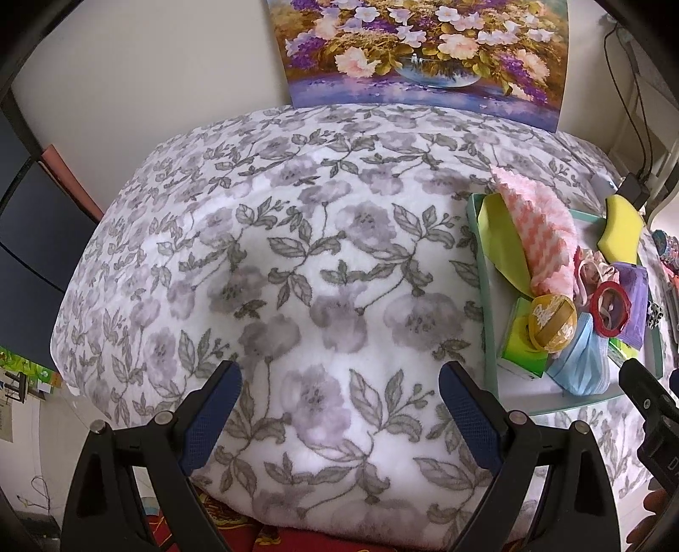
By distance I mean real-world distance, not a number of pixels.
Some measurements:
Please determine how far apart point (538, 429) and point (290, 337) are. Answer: 21.7 centimetres
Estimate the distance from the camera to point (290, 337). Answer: 24.2 centimetres
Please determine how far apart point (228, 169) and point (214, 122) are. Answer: 31.4 centimetres
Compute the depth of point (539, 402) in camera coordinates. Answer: 17.0 centimetres
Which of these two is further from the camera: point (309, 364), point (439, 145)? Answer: point (439, 145)
